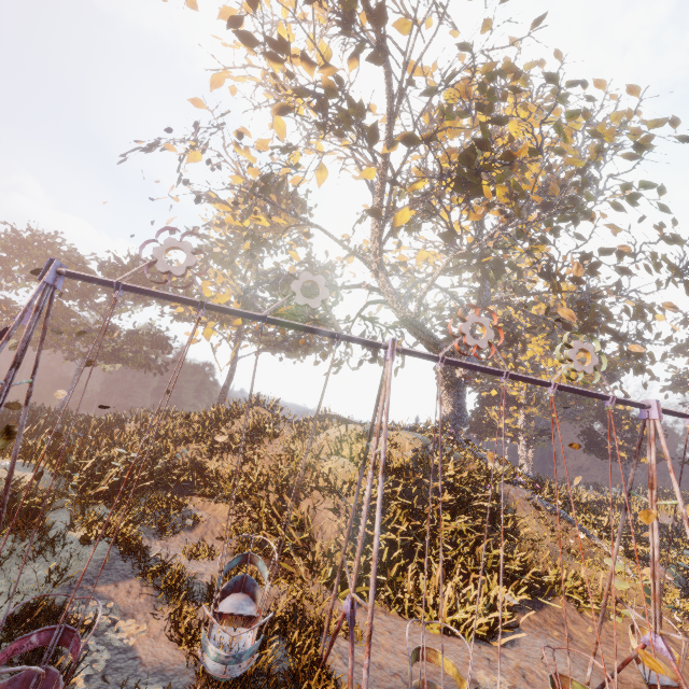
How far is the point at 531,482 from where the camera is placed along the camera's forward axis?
56.6ft

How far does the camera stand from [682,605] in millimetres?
11789

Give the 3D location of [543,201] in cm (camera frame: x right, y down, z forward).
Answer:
(1715, -1232, 2975)

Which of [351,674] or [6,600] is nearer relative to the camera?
[351,674]

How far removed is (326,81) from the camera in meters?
14.8

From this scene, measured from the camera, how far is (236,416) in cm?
2086

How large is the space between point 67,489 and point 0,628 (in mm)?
8953

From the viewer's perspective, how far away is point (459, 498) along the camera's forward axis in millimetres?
12945

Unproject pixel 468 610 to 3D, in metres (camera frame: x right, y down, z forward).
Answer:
(3.17, 6.79, 8.77)

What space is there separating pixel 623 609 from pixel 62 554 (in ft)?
50.6

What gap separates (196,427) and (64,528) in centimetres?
1000

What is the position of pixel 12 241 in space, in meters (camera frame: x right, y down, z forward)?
(-40.07, -12.40, 41.56)

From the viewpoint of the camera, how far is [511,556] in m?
11.6

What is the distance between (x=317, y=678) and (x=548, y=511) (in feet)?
42.4

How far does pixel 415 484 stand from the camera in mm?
12859

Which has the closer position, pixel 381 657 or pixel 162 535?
pixel 381 657

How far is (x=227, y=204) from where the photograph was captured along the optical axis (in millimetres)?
39781

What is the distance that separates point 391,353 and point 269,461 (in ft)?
40.9

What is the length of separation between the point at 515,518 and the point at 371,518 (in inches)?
260

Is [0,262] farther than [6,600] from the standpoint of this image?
Yes

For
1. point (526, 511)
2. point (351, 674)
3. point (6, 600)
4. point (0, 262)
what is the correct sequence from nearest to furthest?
point (351, 674) → point (6, 600) → point (526, 511) → point (0, 262)

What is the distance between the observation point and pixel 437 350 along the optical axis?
64.3ft

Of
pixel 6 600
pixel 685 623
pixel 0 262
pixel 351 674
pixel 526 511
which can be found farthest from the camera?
pixel 0 262
